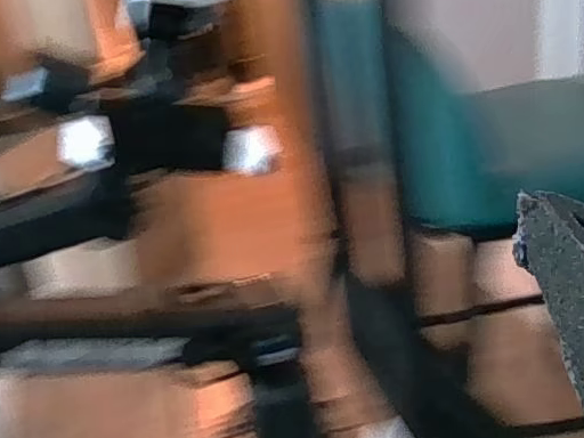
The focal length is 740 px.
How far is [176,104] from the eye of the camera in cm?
53.2

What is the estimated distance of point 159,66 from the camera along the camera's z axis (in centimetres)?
55.0

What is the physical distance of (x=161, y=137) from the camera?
0.53 meters

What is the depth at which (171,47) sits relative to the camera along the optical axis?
0.55 m
